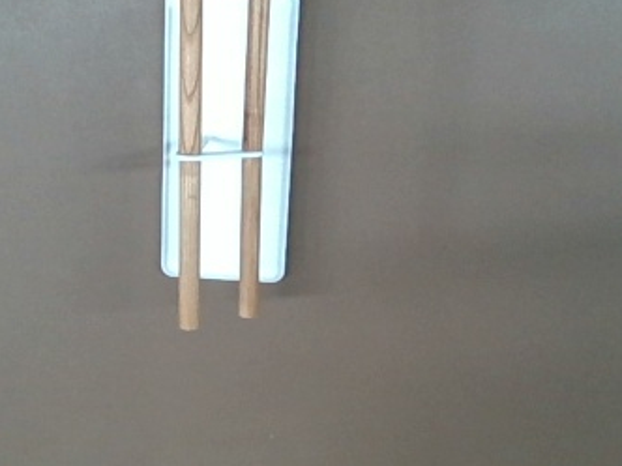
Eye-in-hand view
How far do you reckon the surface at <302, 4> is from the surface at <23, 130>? 252 mm
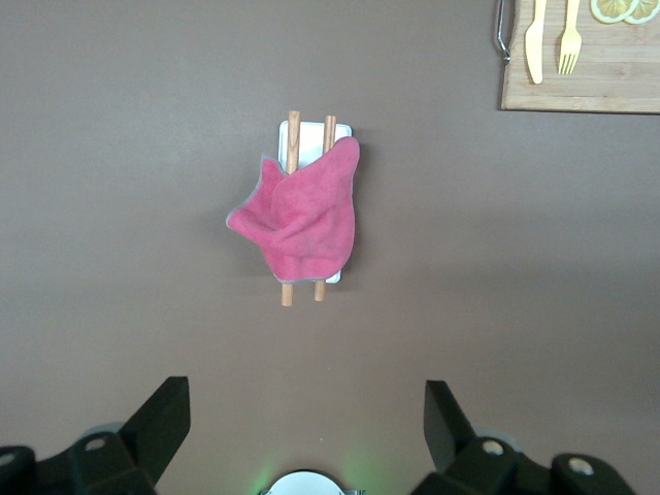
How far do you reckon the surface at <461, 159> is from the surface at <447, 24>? 188 mm
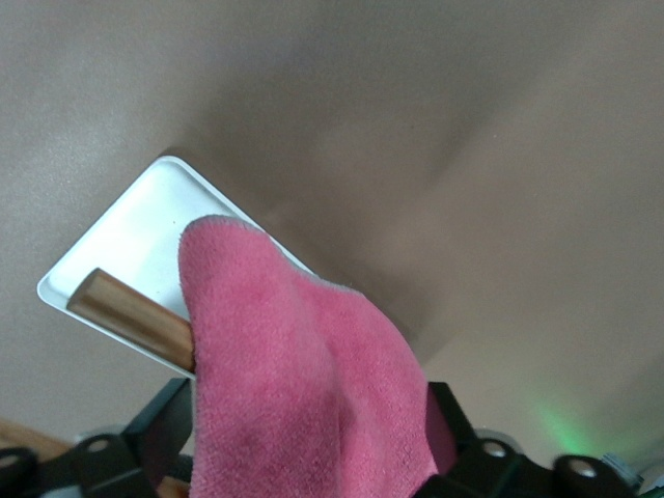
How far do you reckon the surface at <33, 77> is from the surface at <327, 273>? 176 mm
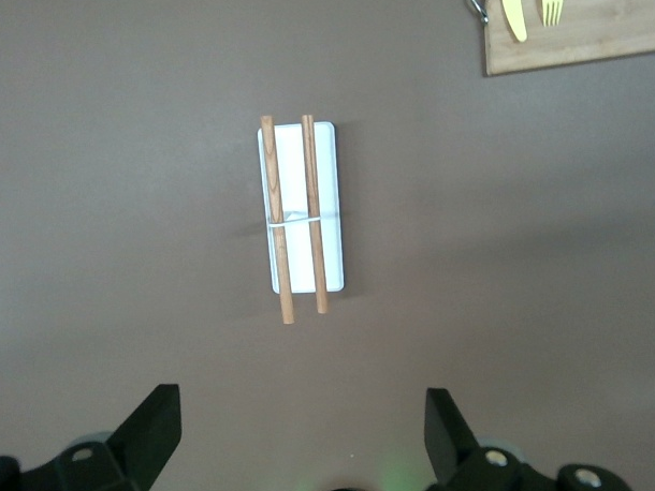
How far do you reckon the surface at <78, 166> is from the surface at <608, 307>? 799 mm
